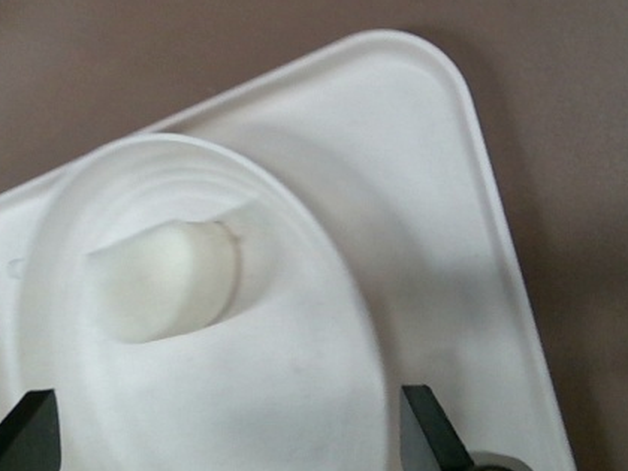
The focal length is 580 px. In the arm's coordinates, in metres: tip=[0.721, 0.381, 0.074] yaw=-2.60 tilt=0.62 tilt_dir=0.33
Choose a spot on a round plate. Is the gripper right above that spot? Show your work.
Round plate: at (295, 350)
Spot straight below the gripper: (345, 340)
Error right in the image ≈ -0.023 m
Error up in the image ≈ -0.007 m
Image right, in the arm's axes = (cos(yaw), sin(yaw)) = (cos(-2.60), sin(-2.60)) = (-0.857, -0.516)
Image up, in the arm's axes = (-sin(yaw), cos(yaw)) = (0.516, -0.857)
Move = error right * image right + error up * image up = -0.023 * (-0.857, -0.516) + (-0.007) * (0.516, -0.857) = (0.016, 0.018) m
New position = tip + move = (0.721, 0.381) + (0.016, 0.018) = (0.737, 0.399) m
Length of the move = sqrt(0.016^2 + 0.018^2) = 0.024 m
Lined up (within 0.02 m)? 0.024 >= 0.02, so no
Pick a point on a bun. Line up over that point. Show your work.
Bun: at (168, 275)
Spot straight below the gripper: (345, 340)
Error right in the image ≈ -0.069 m
Error up in the image ≈ 0.023 m
Image right, in the arm's axes = (cos(yaw), sin(yaw)) = (cos(-2.60), sin(-2.60)) = (-0.857, -0.516)
Image up, in the arm's axes = (-sin(yaw), cos(yaw)) = (0.516, -0.857)
Move = error right * image right + error up * image up = -0.069 * (-0.857, -0.516) + 0.023 * (0.516, -0.857) = (0.071, 0.016) m
New position = tip + move = (0.721, 0.381) + (0.071, 0.016) = (0.792, 0.397) m
Length of the move = sqrt(0.071^2 + 0.016^2) = 0.073 m
Lined up before moving (within 0.02 m)? 0.073 >= 0.02, so no
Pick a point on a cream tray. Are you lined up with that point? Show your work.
Cream tray: at (459, 171)
Spot straight below the gripper: (345, 340)
Error right in the image ≈ 0.044 m
Error up in the image ≈ 0.064 m
Image right, in the arm's axes = (cos(yaw), sin(yaw)) = (cos(-2.60), sin(-2.60)) = (-0.857, -0.516)
Image up, in the arm's axes = (-sin(yaw), cos(yaw)) = (0.516, -0.857)
Move = error right * image right + error up * image up = 0.044 * (-0.857, -0.516) + 0.064 * (0.516, -0.857) = (-0.005, -0.078) m
New position = tip + move = (0.721, 0.381) + (-0.005, -0.078) = (0.716, 0.303) m
Length of the move = sqrt((-0.005)^2 + (-0.078)^2) = 0.078 m
Lined up (within 0.02 m)? 0.078 >= 0.02, so no
